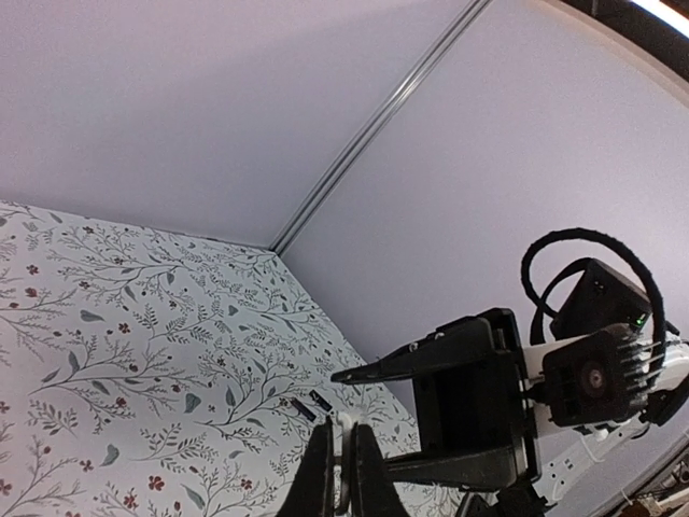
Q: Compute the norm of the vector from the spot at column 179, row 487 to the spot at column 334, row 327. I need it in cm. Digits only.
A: 53.9
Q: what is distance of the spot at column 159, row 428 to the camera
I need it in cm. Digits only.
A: 32.4
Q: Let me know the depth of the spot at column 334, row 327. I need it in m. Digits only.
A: 0.798
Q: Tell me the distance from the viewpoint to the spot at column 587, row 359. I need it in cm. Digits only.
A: 12.0
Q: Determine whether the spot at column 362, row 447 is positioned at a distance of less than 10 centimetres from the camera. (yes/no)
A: yes
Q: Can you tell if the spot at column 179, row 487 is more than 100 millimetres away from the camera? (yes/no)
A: yes
